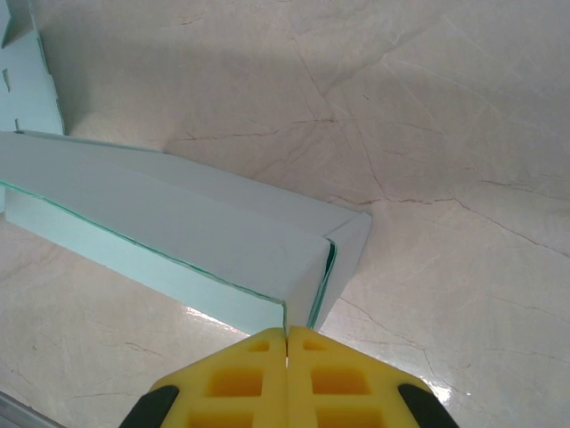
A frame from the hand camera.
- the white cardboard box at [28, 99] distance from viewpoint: 293 millimetres
